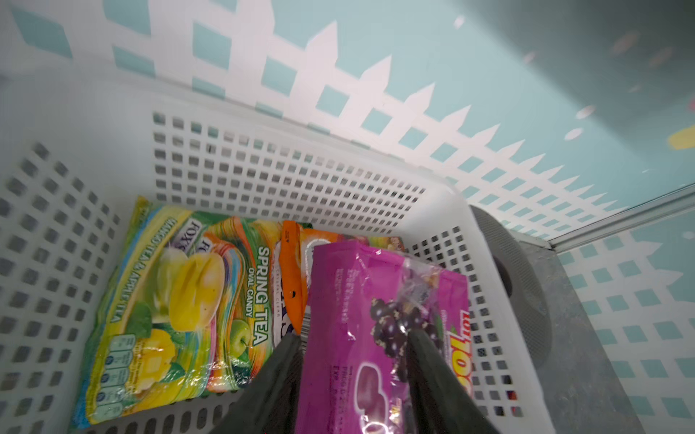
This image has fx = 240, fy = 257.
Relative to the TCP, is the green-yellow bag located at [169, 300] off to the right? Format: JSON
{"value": false}
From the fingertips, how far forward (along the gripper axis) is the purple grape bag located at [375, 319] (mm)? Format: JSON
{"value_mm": 61}
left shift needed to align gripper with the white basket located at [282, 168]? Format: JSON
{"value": true}
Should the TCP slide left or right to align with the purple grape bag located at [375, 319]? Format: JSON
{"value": "right"}
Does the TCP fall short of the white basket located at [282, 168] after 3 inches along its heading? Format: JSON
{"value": true}
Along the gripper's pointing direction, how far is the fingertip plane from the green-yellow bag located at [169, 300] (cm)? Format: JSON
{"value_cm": 6.0}
